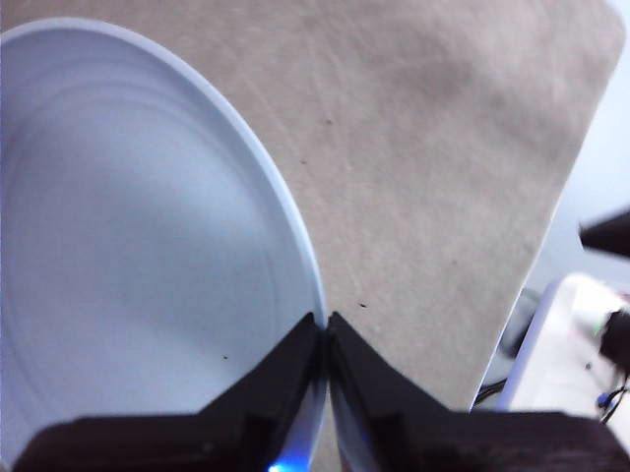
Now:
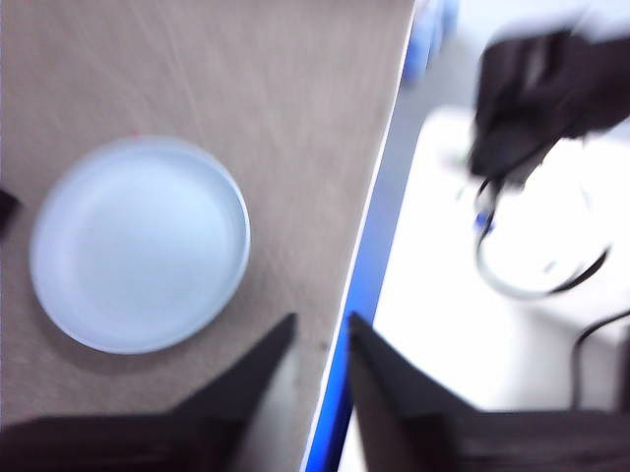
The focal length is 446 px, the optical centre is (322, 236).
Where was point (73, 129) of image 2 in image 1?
hidden
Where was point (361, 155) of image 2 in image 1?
[502, 292]
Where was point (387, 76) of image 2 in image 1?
[543, 215]
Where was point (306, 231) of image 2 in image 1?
[434, 359]
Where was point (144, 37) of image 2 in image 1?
[312, 80]
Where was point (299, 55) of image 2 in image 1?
[465, 160]
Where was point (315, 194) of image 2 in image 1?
[450, 320]
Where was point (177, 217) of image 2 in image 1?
hidden
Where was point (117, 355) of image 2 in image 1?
hidden
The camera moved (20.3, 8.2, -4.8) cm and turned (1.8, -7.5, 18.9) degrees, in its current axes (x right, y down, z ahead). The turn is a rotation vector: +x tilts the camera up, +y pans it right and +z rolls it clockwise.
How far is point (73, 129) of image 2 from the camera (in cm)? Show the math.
Same point in image 1: hidden, so can't triangulate
Estimated depth ~ 48.0 cm
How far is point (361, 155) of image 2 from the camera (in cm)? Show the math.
Same point in image 1: (502, 292)
Lens distortion: small
Without the rotation = (502, 292) rotated by (-1.8, 7.5, -18.9) degrees = (585, 235)
Disparity in x = 585 - 361 = 224 px
Pixels from centre = 585 - 322 = 263 px
Depth = (focal length * move right - pixels from centre * move ahead) / disparity = (446 * 20.3 - 263 * (-4.8)) / 224 = (9053.8 - (-1262.4)) / 224 = 10316.2 / 224 = 46.1 cm
